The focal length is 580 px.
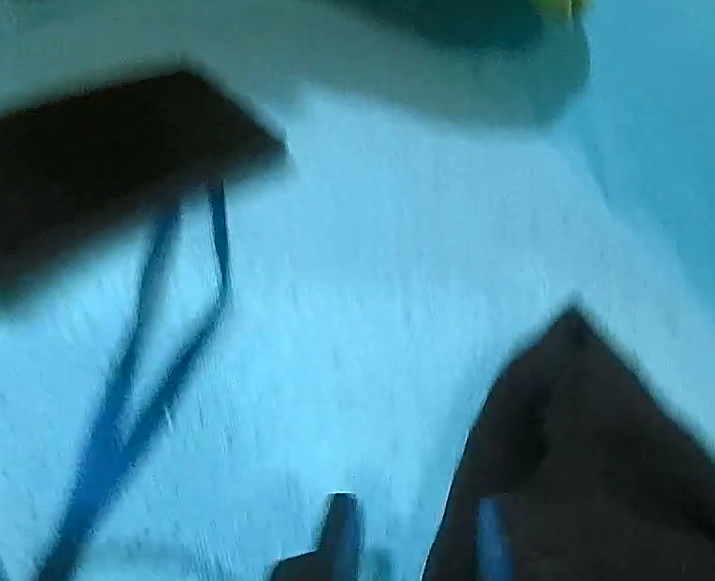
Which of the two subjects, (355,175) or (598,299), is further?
(598,299)

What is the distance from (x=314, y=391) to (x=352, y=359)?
0.024 m

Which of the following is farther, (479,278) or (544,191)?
(544,191)

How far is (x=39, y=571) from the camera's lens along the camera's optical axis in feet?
0.371

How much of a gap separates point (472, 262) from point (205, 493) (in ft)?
0.648

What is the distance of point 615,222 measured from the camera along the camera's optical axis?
1.773 ft

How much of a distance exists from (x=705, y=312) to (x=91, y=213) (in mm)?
601

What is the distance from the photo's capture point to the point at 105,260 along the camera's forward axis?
0.177m

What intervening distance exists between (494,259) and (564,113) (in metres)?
0.332

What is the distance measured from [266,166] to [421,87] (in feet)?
0.761

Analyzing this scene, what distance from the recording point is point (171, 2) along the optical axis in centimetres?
29.0

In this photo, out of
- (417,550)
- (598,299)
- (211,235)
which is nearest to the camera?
(417,550)

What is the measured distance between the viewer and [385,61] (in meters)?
0.430

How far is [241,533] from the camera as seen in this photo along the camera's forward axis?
0.147m

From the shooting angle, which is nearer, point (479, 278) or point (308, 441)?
point (308, 441)

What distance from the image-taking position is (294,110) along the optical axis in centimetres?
29.6

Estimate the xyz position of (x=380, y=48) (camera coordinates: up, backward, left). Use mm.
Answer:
(199, -448, -15)

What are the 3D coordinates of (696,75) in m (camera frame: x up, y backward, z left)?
(0.241, -0.509, -0.347)

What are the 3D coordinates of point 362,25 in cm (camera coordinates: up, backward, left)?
(22.6, -46.1, 0.1)

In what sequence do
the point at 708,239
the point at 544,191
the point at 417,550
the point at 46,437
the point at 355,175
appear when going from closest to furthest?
the point at 46,437 < the point at 417,550 < the point at 355,175 < the point at 544,191 < the point at 708,239

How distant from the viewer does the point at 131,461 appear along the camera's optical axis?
144 millimetres

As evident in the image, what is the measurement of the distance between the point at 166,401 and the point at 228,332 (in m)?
0.035

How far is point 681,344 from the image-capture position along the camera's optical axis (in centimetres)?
42.9
